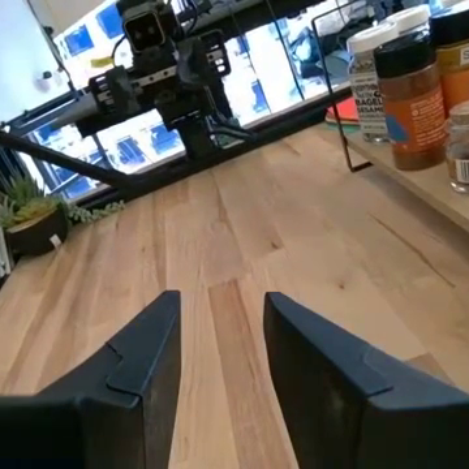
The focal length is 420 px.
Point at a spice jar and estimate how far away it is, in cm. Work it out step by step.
Pixel: (404, 56)
Opposite edges: (401, 36), (426, 167)
Apparent span = √((426 - 401)² + (167 - 36)²) = 133 px
Real span ≈ 10.9 cm
Distance = focal length · real span / apparent span = 420 · 10.9 / 133 = 34.4 cm
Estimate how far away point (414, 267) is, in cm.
32.8
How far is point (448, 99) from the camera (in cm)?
34.2
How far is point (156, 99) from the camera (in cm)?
59.6
